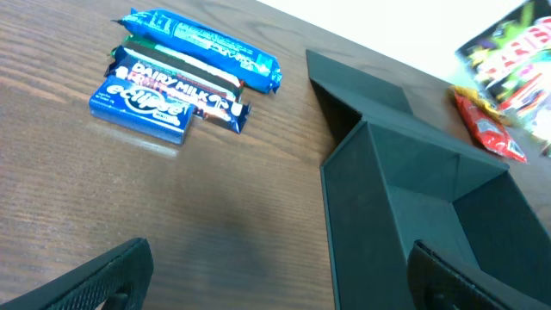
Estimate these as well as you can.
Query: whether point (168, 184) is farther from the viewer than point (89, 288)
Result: Yes
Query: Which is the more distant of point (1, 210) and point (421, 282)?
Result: Point (1, 210)
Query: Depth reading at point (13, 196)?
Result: 18.1cm
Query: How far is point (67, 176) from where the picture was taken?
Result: 20.2cm
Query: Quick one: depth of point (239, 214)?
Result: 23.9cm
